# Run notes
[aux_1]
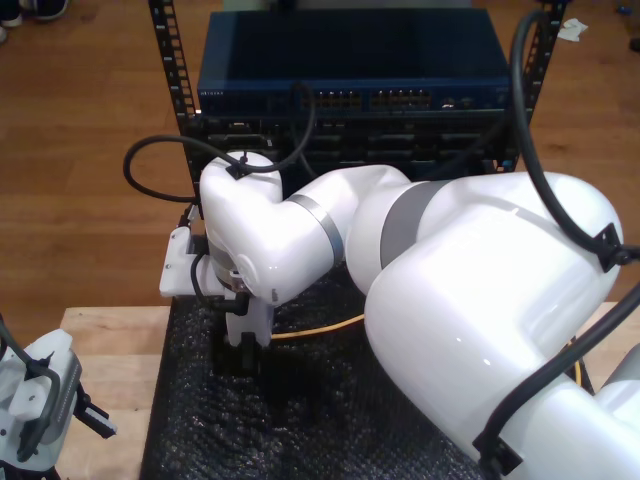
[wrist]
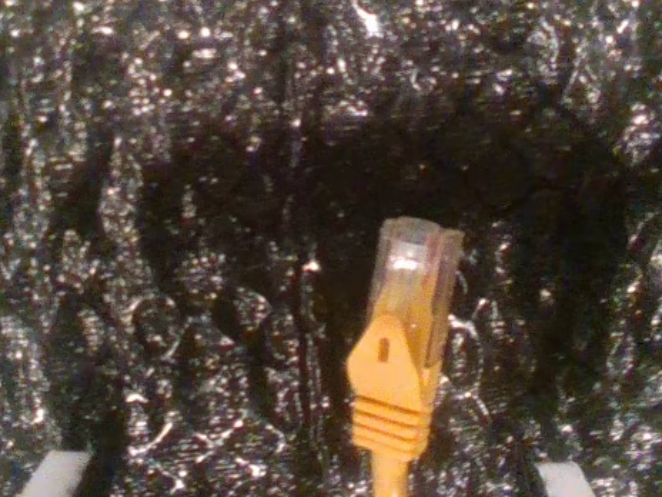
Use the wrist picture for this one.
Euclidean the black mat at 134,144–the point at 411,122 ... 1.6 inches
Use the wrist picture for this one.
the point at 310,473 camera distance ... 6.0 inches
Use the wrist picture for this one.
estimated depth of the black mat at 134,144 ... 5.1 inches
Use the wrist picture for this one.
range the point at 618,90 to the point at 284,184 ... 2.0 inches
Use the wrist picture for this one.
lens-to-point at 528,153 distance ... 5.2 inches
